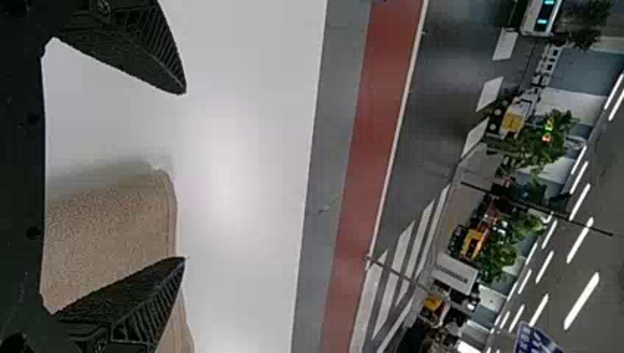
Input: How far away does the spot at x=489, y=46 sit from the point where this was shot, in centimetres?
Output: 509.2cm
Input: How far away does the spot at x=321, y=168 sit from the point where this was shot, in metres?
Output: 2.200m
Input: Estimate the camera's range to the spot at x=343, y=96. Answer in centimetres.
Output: 211.3cm
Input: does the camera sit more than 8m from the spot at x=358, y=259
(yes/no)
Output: No
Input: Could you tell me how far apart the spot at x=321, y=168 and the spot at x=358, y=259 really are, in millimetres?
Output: 1695mm
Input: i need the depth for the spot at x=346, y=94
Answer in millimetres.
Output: 2130mm
